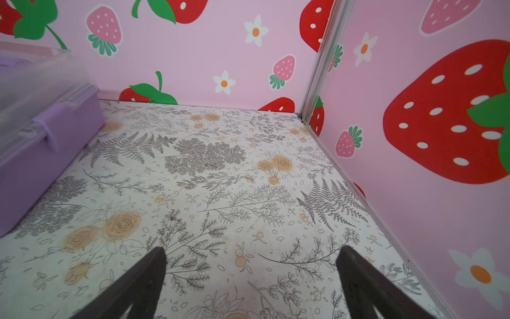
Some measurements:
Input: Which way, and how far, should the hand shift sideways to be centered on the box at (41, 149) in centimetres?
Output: Left 27 cm
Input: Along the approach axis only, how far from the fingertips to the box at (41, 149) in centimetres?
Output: 15 cm
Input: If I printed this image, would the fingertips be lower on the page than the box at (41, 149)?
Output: Yes
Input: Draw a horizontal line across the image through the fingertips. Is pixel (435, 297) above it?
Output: No
